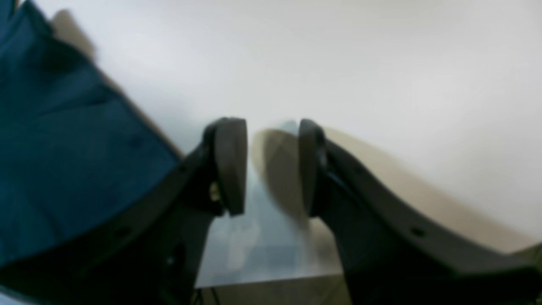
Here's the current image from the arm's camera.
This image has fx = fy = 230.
**How far is the surface at 76,37 from me, looking through this camera?**
approximately 131 millimetres

**does the camera sit more than 60 millimetres from the t-shirt at 64,148**
yes

**Guess how far the surface at 265,98 is from the lens.**
approximately 117 millimetres

**Where along the depth axis is the surface at 41,162, counting from the camera?**
approximately 155 millimetres

**Answer this for the image: the surface at 62,89 closer to the camera than the surface at 256,30?**
no

